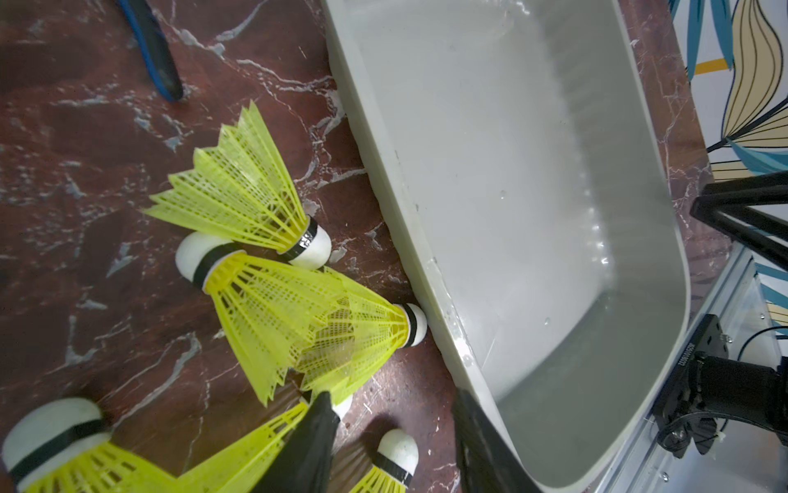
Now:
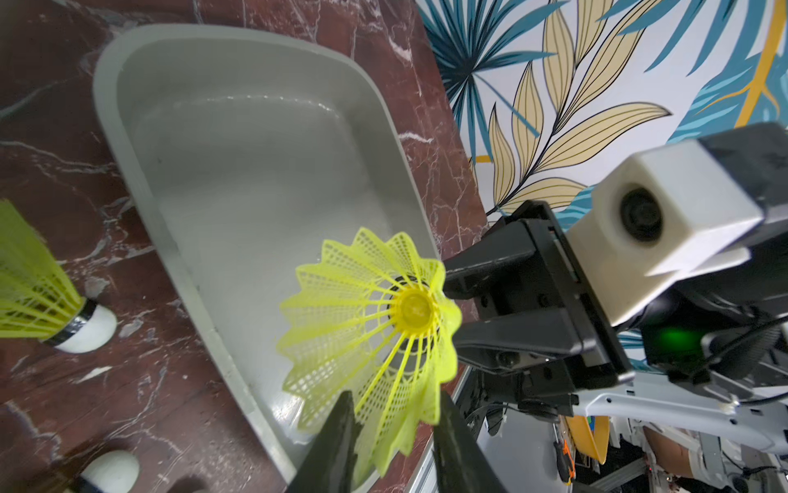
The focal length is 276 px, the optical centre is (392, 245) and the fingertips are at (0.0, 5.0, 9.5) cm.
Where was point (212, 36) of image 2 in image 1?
out of view
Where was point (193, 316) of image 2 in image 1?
[412, 241]
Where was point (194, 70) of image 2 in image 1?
out of view
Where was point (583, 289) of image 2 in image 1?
out of view
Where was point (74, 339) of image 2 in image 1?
[304, 254]
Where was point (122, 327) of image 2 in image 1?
[332, 252]
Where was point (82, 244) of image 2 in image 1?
[297, 165]
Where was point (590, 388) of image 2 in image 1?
out of view
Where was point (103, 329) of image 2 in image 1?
[323, 249]
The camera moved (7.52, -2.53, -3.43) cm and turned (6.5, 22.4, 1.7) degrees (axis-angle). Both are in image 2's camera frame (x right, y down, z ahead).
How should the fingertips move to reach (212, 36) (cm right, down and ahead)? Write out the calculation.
Same point in image 1: out of view, so can't triangulate
Estimated depth ≈ 19.2 cm
Right of the camera ≈ -12.6 cm
Down from the camera ≈ -13.6 cm
From the fingertips = (right, down, depth) - fingertips = (-12.6, -13.6, 19.2) - (0.0, 5.0, 9.5) = (-12.6, -18.6, 9.7) cm
Between the fingers? no
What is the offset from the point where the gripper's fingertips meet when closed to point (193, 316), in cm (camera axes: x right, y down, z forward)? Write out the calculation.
Same point in image 1: (412, 241)
Lens distortion: small
Without the rotation = (412, 241) rotated by (-6.5, -22.4, -1.7) degrees = (301, 274)
Parallax in x = 301 - 193 = 108 px
Pixels from centre = 301 - 392 = -91 px
Depth = (focal length × move right - pixels from centre × move ahead) / parallax = (276 × 7.52 - (-91) × (-3.43)) / 108 = (2075.52 - 312.13) / 108 = 1763.39 / 108 = 16.3 cm
Right of the camera ≈ -11.7 cm
Down from the camera ≈ 4.0 cm
From the fingertips = (right, down, depth) - fingertips = (-11.7, 4.0, 16.3) - (0.0, 5.0, 9.5) = (-11.7, -1.0, 6.8) cm
Between the fingers? no
